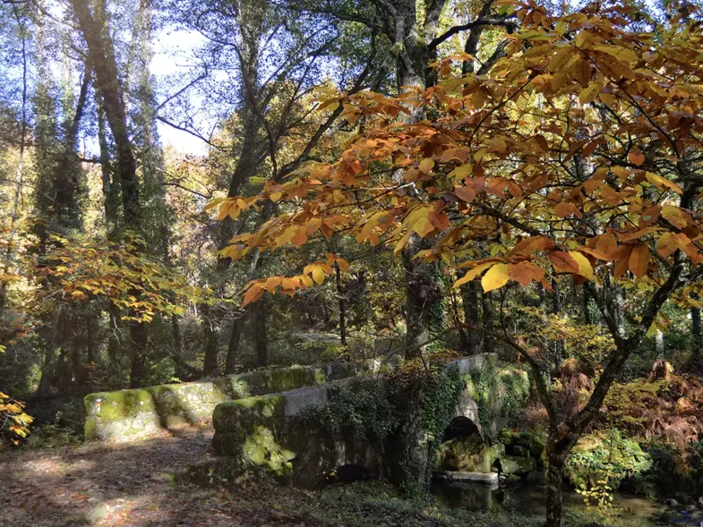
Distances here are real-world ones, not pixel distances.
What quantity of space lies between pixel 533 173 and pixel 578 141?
0.95 ft

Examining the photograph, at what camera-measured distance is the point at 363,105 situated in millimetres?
3033

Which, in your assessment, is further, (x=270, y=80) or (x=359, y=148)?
(x=270, y=80)

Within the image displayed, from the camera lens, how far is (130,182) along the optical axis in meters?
12.8

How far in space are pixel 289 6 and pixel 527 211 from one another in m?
10.7

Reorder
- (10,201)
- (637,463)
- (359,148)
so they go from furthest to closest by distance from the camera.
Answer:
(10,201), (637,463), (359,148)

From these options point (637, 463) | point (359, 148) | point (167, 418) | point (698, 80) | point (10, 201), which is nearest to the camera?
point (359, 148)

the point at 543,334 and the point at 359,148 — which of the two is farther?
the point at 543,334

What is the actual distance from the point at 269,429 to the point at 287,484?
810 millimetres

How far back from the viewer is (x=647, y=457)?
11.9 metres

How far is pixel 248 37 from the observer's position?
1289 centimetres

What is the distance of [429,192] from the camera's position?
2.75 meters

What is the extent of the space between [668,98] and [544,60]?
0.90 meters

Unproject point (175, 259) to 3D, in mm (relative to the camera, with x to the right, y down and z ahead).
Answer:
(-5014, -125, 15561)

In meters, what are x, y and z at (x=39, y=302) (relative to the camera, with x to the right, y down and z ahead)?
(-6.27, 0.79, 10.90)

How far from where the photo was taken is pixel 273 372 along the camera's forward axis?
36.4ft

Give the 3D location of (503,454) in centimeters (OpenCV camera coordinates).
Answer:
(379, 478, 1364)

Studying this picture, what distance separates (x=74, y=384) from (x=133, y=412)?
7496mm

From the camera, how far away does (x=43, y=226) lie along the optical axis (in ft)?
39.2

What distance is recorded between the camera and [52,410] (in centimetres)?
1399

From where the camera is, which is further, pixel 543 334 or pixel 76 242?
pixel 543 334

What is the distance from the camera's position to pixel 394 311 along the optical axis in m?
17.5

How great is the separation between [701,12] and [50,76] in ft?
52.5
